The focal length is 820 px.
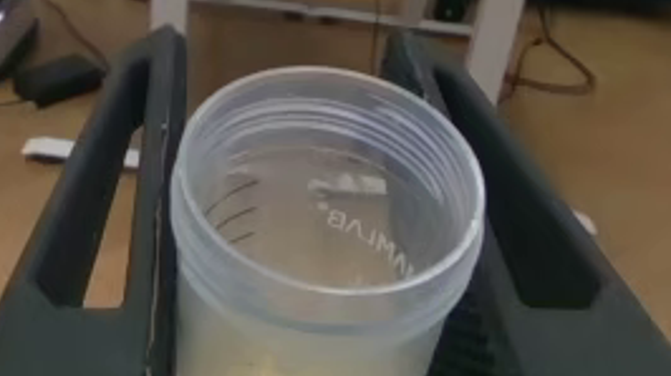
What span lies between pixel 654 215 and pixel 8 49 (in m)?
1.531

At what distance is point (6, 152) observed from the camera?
1.668 m

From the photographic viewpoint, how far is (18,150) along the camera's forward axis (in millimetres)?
1685

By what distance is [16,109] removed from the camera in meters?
1.816

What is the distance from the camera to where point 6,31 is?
6.169ft

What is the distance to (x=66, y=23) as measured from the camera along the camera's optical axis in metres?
2.235

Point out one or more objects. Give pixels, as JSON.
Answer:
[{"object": "open tube", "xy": [321, 293]}]

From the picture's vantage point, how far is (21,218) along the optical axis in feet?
4.944

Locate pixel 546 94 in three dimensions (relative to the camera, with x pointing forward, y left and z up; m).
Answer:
(2.287, -0.559, 0.257)

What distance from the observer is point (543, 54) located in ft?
8.251

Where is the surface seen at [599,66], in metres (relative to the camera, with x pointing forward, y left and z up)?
(2.498, -0.762, 0.361)

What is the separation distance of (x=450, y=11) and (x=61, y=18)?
122.9 centimetres

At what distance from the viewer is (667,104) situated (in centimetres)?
234.6
